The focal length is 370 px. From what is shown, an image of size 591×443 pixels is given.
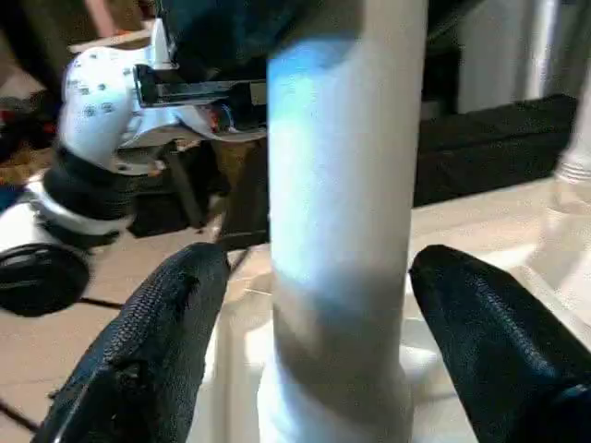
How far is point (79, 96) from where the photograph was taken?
0.207 meters

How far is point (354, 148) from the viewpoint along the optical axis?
0.251ft

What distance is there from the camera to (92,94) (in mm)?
207

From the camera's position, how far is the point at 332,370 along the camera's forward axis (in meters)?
0.090

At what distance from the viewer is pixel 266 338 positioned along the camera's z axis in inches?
13.78

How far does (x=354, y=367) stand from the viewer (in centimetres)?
8.9

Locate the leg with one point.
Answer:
[338, 231]

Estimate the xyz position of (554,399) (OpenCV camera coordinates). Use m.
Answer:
(0.041, 0.027, 0.058)

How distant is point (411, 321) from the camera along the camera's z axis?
32.2cm

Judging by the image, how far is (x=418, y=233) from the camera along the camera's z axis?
0.432 metres
